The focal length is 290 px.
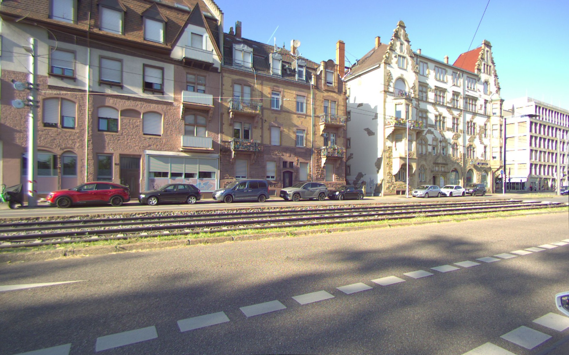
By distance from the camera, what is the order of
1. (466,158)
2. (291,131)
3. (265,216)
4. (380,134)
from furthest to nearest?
(466,158) → (380,134) → (291,131) → (265,216)

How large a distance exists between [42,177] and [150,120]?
26.8ft

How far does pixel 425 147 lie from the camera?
41166 millimetres

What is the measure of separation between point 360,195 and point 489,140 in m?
34.7

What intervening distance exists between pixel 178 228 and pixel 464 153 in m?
48.8

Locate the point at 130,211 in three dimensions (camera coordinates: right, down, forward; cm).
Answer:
(-676, 134, 1263)

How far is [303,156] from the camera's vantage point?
30.9 metres

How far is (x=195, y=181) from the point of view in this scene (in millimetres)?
25355

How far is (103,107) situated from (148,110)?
3061mm

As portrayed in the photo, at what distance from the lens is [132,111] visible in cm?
2304

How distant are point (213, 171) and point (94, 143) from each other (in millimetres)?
9194

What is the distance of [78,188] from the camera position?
17417 millimetres

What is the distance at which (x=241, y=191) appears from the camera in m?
22.4

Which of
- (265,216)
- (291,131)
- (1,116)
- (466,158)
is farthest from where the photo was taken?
(466,158)

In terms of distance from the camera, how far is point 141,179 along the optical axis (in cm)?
2323

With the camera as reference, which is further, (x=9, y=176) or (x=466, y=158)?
(x=466, y=158)

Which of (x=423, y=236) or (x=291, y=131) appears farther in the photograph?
(x=291, y=131)

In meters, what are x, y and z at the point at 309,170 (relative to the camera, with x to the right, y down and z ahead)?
(2.45, -0.91, 31.25)

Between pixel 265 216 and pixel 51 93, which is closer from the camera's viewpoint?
pixel 265 216

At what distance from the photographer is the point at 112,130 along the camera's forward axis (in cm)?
2235

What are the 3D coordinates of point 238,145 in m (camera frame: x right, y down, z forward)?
(-4.47, -3.07, 27.12)

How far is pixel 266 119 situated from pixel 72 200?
17.1m

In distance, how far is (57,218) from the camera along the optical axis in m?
11.1
